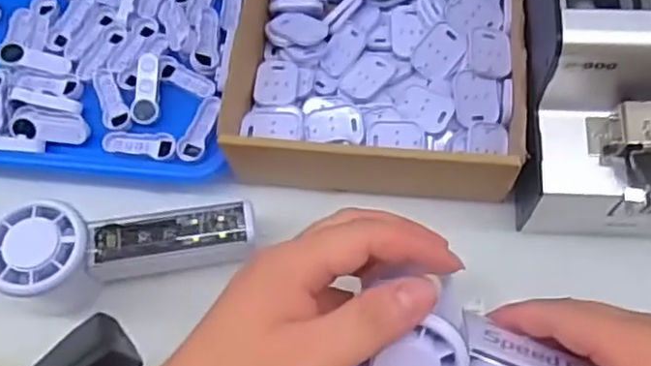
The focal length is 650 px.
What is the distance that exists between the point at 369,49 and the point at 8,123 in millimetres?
259

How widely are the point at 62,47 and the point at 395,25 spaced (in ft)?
0.82

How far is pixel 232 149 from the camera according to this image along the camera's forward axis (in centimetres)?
41.2

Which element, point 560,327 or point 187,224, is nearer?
point 560,327

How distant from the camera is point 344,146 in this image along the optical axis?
0.42 metres

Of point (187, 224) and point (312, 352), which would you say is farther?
point (187, 224)

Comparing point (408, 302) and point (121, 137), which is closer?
point (408, 302)

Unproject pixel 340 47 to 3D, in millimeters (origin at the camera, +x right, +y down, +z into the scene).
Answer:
(12, -99, 472)

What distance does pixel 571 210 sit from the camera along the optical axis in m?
0.41

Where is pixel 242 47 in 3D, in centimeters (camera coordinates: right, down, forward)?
(-5.5, -9.0, 43.5)

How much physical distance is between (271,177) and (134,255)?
9.7 centimetres

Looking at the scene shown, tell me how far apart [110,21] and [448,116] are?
0.27 metres

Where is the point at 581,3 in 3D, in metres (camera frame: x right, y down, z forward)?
(0.178, -0.125, 0.433)

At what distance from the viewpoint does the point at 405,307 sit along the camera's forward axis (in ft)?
0.91

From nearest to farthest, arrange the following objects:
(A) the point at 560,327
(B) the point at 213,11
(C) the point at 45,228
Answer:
(A) the point at 560,327 < (C) the point at 45,228 < (B) the point at 213,11

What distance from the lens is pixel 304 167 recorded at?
1.430 ft

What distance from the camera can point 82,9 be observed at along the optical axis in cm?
51.1

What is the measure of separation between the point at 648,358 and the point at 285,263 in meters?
0.16

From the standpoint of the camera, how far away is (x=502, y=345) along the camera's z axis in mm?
319

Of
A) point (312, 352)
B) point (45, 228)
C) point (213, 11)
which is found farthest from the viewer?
point (213, 11)

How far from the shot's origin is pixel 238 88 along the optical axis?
1.416ft

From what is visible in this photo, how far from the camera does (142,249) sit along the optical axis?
0.41 m

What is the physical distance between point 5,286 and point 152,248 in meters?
0.08
